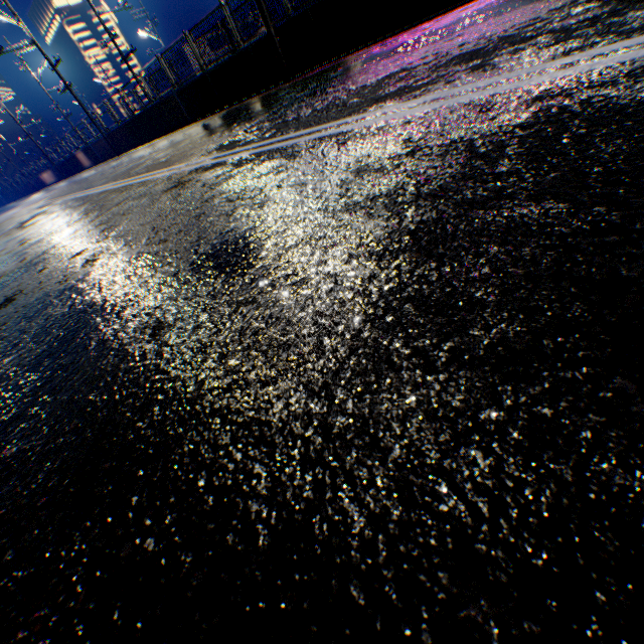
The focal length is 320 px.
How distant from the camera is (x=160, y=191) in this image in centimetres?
399

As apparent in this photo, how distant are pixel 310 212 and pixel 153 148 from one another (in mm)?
14262

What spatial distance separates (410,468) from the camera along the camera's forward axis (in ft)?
1.90

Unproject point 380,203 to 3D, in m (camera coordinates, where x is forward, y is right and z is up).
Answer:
(1.41, 0.26, 0.52)

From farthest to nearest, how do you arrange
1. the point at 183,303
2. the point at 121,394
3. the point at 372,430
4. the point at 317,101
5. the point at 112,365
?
the point at 317,101, the point at 183,303, the point at 112,365, the point at 121,394, the point at 372,430

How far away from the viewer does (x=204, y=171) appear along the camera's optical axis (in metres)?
3.85

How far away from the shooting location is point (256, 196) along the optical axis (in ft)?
7.32

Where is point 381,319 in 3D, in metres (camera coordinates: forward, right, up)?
(0.88, 0.16, 0.01)

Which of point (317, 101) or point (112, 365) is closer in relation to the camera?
point (112, 365)

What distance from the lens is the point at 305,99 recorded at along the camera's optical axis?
543 centimetres

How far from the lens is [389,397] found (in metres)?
0.70

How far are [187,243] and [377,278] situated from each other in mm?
1495

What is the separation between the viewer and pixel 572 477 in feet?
1.59

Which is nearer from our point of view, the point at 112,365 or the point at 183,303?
the point at 112,365

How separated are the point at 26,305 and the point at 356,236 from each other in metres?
2.62

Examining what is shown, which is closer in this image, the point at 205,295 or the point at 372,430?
the point at 372,430

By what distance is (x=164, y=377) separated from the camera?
1065mm

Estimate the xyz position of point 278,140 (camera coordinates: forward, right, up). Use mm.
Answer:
(3523, -479, 1987)

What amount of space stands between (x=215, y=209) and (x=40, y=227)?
6252 mm

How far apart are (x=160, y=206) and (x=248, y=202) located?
5.27 ft

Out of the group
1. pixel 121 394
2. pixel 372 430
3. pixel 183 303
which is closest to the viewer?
pixel 372 430

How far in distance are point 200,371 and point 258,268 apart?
1.84ft

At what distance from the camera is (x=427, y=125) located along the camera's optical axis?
1968 mm
